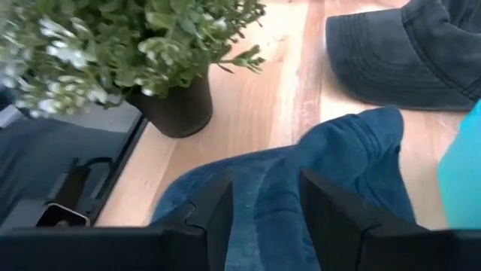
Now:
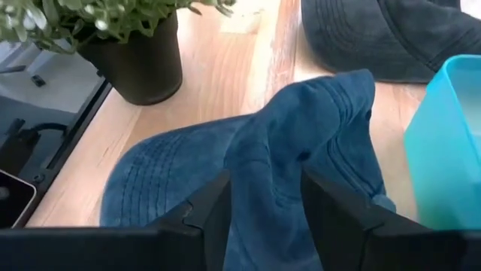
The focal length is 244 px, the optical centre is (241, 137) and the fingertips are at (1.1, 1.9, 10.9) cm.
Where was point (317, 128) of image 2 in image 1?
[345, 168]
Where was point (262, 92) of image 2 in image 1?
[289, 123]
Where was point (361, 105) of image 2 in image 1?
[389, 144]
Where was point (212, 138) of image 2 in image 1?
[244, 176]
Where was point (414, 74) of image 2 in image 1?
[447, 102]
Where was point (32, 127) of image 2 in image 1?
[85, 163]
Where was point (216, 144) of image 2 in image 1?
[249, 184]
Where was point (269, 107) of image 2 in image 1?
[298, 150]
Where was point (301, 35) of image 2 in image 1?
[326, 62]
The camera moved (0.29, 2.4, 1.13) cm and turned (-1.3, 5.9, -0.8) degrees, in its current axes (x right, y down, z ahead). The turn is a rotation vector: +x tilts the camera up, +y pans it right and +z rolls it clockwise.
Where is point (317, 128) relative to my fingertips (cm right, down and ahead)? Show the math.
In image 1: (345, 168)
Lens distortion: small
With the camera's turn undone = (345, 168) rotated by (1.3, -5.9, 0.8) degrees = (316, 163)
Shift in y = 163 − 128 = 35 px
Pixels from centre = 163 − 137 = 26 px
Depth = (focal length × move down − pixels from centre × move ahead) / shift = (244 × 2.4 − 26 × 1.13) / 35 = (585.6 − 29.38) / 35 = 556.22 / 35 = 15.9 cm
Right of the camera = (x − centre x) × depth / focal length = (317 − 241) × 15.9 / 244 = 5.0 cm
Down from the camera = (y − centre y) × depth / focal length = (128 − 137) × 15.9 / 244 = -0.6 cm
From the fingertips = (right, down, depth) − fingertips = (5.0, -0.6, 15.9) − (1.1, 1.9, 10.9) = (3.9, -2.5, 5.0) cm
Would closing now pinch that exact spot? no
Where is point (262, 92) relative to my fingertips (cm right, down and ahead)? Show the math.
In image 1: (289, 123)
Lens distortion: small
With the camera's turn undone = (289, 123) rotated by (1.3, -5.9, 0.8) degrees = (264, 118)
Shift in y = 118 − 92 = 26 px
Pixels from centre = 118 − 137 = -19 px
Depth = (focal length × move down − pixels from centre × move ahead) / shift = (244 × 2.4 − (-19) × 1.13) / 26 = (585.6 − (-21.47)) / 26 = 607.07 / 26 = 23.3 cm
Right of the camera = (x − centre x) × depth / focal length = (262 − 241) × 23.3 / 244 = 2.0 cm
Down from the camera = (y − centre y) × depth / focal length = (92 − 137) × 23.3 / 244 = -4.3 cm
From the fingertips = (right, down, depth) − fingertips = (2.0, -4.3, 23.3) − (1.1, 1.9, 10.9) = (0.9, -6.2, 12.4) cm
Would closing now pinch that exact spot? no
